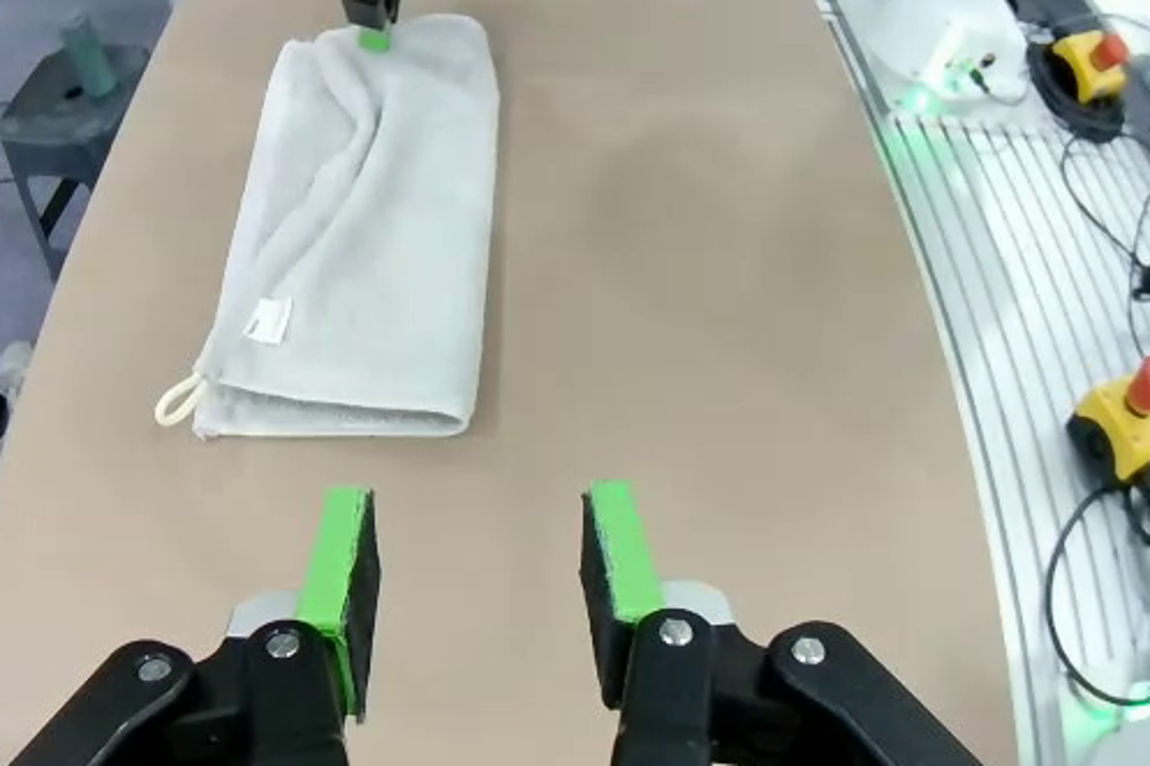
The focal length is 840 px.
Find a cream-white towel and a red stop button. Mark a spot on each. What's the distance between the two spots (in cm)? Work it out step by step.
Cream-white towel: at (369, 214), depth ~ 56.4 cm
Red stop button: at (1134, 399), depth ~ 53.7 cm
Gap across the image ~ 62.5 cm
Depth gap = 56.4 - 53.7 = 2.7 cm
Total distance = sqrt(gap across the image**2 + depth gap**2) = sqrt(62.5**2 + 2.7**2) = 62.6 cm
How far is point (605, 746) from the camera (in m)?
0.37
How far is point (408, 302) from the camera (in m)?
0.52
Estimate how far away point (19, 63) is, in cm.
208.2
